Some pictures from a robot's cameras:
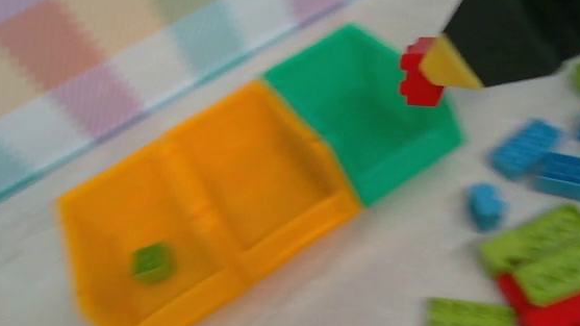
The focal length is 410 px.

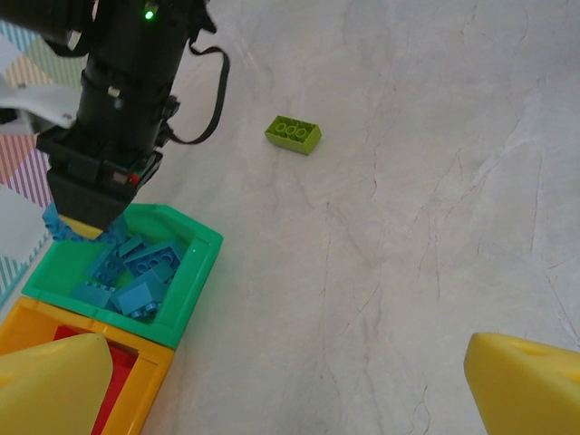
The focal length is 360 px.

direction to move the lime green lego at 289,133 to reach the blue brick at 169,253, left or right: left
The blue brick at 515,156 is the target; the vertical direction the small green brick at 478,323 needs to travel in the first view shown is up.
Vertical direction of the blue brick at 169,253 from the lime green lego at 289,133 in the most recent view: down
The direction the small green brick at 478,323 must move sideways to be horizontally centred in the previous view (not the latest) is left.
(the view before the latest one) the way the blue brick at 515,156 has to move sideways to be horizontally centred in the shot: left.
